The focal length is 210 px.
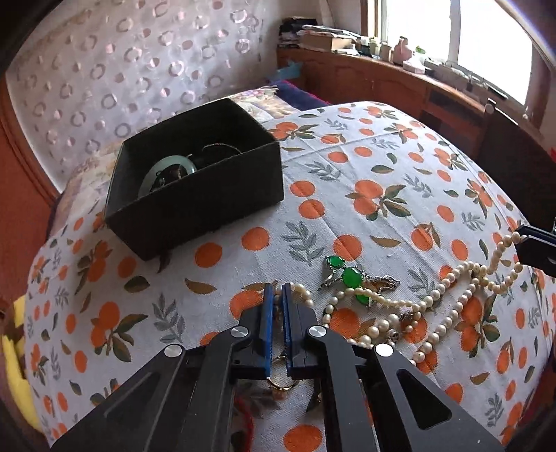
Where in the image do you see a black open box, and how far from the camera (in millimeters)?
[195,194], 126 millimeters

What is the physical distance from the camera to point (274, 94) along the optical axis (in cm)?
105.6

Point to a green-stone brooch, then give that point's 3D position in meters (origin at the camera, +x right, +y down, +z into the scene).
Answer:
[349,276], at (0.045, 0.025, 0.128)

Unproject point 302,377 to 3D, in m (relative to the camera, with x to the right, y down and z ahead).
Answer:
(0.009, 0.053, 0.067)

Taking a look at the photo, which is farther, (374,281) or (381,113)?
(381,113)

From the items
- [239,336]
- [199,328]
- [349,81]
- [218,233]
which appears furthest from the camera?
[349,81]

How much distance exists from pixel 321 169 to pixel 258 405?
19.7cm

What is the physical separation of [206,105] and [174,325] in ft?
0.678

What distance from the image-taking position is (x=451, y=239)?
0.463 feet

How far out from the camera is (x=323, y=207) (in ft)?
0.551

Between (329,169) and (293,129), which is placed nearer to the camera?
(329,169)

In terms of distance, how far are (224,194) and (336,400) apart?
130 millimetres

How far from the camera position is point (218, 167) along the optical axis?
12.0 centimetres

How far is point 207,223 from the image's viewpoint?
0.152 metres

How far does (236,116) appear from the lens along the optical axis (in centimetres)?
18.3

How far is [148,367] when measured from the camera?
2.12 inches

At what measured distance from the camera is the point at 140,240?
0.429ft

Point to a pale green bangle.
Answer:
(166,170)

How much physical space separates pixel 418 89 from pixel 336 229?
1264 millimetres

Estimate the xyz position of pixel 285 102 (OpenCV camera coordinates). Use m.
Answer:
(0.040, -0.707, 0.972)
